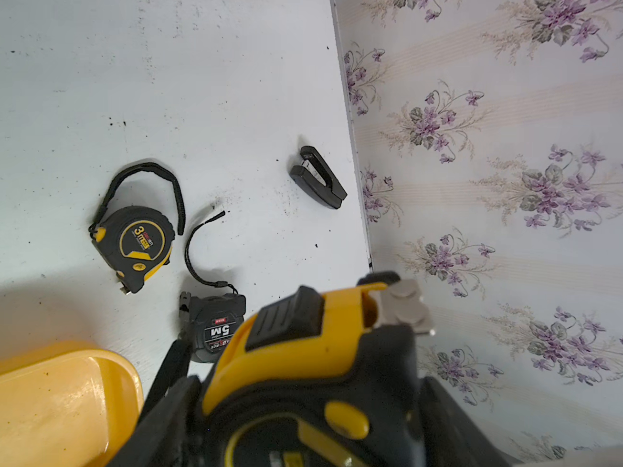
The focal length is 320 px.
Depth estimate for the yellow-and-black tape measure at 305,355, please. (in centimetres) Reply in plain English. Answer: It's roughly 7.7 cm from the lens.
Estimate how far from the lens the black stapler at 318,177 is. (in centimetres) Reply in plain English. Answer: Looks like 48.6 cm.
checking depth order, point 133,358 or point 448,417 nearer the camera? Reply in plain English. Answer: Point 448,417, I think.
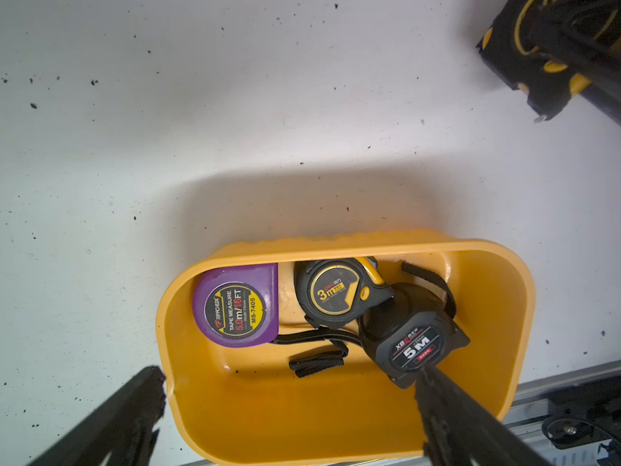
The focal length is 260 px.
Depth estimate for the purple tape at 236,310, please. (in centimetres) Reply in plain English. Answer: It's roughly 19.2 cm from the lens.
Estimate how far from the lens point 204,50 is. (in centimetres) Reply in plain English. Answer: Looks like 17.3 cm.
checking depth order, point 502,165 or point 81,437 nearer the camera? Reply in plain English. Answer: Point 81,437, I think.
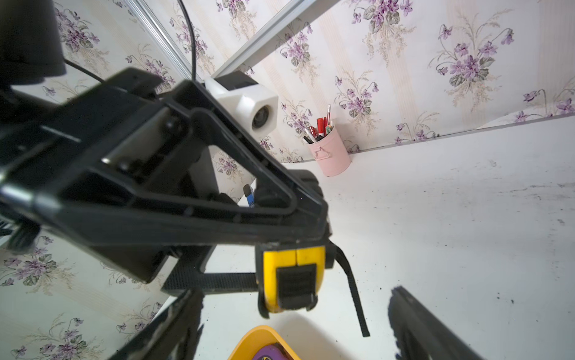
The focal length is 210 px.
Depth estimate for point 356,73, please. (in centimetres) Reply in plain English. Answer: It's roughly 51.3 cm from the lens.
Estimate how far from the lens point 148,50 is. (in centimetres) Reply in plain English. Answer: Looks like 70.1 cm.
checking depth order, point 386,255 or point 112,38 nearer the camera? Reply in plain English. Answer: Point 386,255, I think.
